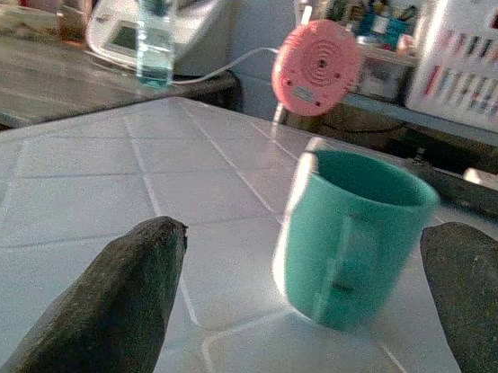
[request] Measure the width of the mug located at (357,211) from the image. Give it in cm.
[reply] Close to 7.2 cm.
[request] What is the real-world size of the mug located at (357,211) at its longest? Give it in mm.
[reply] 111 mm.
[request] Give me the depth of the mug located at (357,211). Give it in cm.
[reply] It's about 17.6 cm away.
